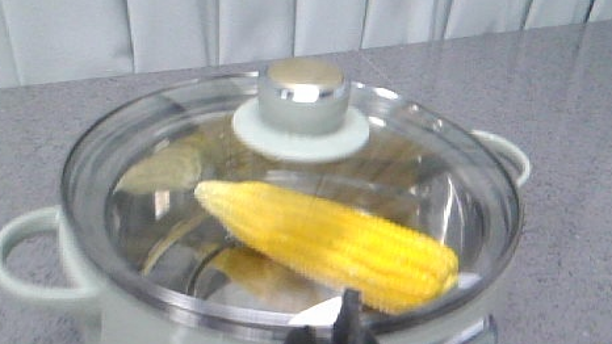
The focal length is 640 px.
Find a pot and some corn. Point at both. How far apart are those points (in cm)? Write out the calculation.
Pot: pixel (184, 313), depth ≈ 26.3 cm
Corn: pixel (344, 247), depth ≈ 30.7 cm
Offset in the image plane ≈ 7.1 cm
Depth offset = 30.7 - 26.3 = 4.4 cm
Total distance = √(offset in the image plane² + depth offset²) = √(7.1² + 4.4²) = 8.4 cm
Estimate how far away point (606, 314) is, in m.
0.48
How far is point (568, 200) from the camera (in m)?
0.60
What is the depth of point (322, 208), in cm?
32.0
